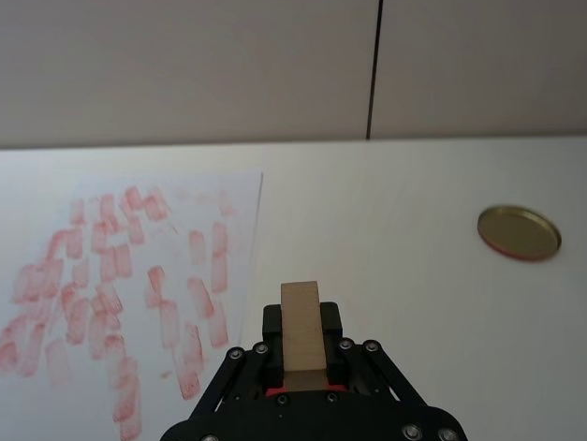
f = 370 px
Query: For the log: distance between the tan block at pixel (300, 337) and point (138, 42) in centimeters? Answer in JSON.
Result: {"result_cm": 35.4}
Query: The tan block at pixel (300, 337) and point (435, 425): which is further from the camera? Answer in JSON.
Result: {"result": "tan block at pixel (300, 337)"}
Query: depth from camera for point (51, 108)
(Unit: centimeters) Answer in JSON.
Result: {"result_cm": 42.2}
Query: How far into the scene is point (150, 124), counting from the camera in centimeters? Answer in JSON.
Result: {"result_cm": 43.5}
